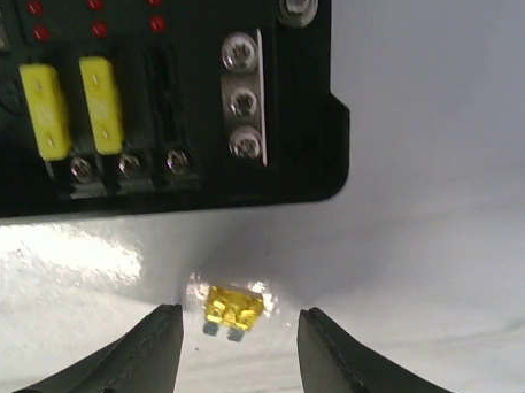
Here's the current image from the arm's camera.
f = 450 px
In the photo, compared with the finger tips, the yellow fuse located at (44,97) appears higher.
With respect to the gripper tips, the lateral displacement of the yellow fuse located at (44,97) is 1.5 inches to the left.
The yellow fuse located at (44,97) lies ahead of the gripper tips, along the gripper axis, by 0.2 inches.
